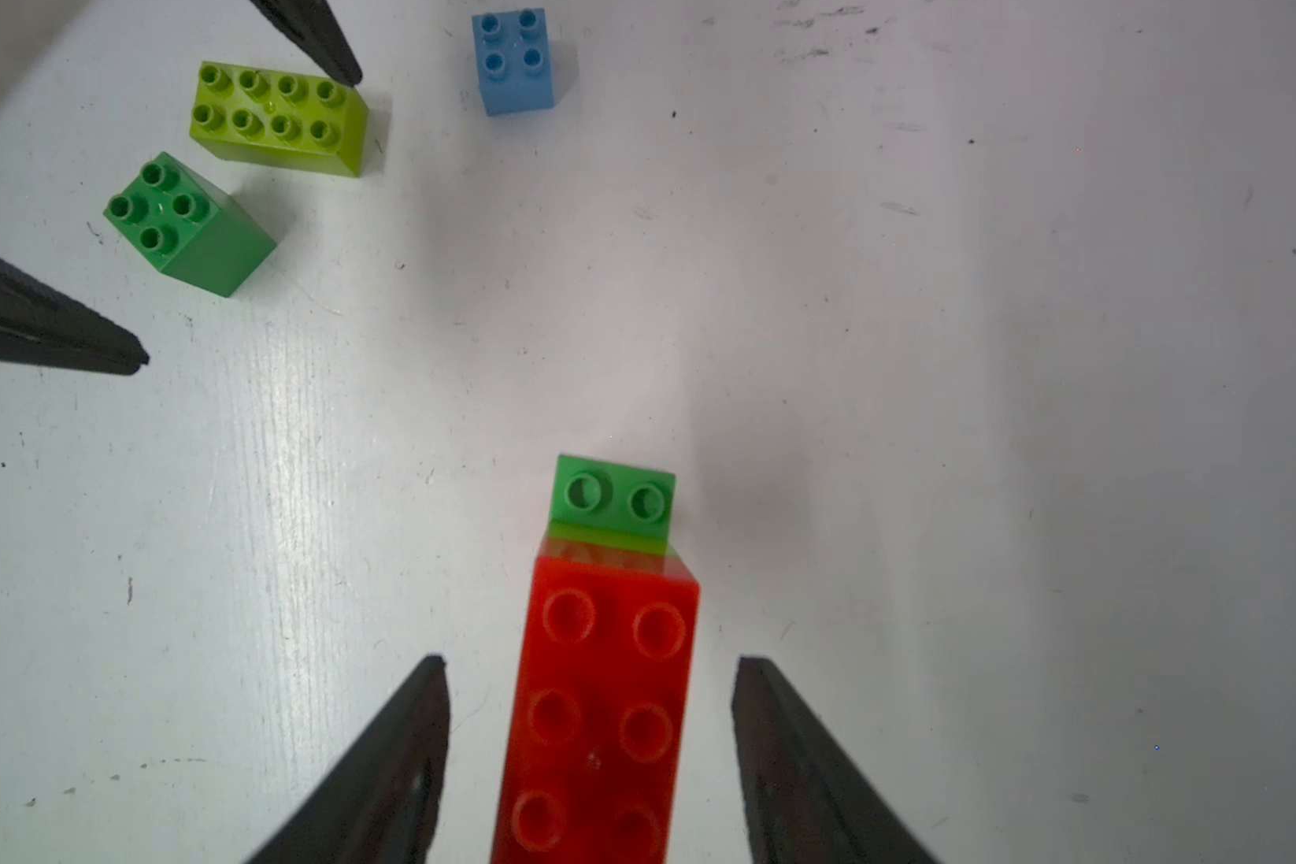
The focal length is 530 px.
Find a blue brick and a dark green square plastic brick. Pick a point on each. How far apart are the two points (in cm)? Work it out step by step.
Blue brick: at (514, 71), depth ≈ 22.6 cm
Dark green square plastic brick: at (614, 498), depth ≈ 13.8 cm
Difference across the image ≈ 15.7 cm
Depth difference = 22.6 − 13.8 = 8.8 cm
Total distance = √(difference across the image² + depth difference²) = √(15.7² + 8.8²) = 18.0 cm
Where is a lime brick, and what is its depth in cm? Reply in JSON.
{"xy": [283, 120], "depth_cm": 22.1}
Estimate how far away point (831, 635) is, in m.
0.231
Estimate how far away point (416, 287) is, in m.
0.238
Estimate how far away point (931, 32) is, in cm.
25.3
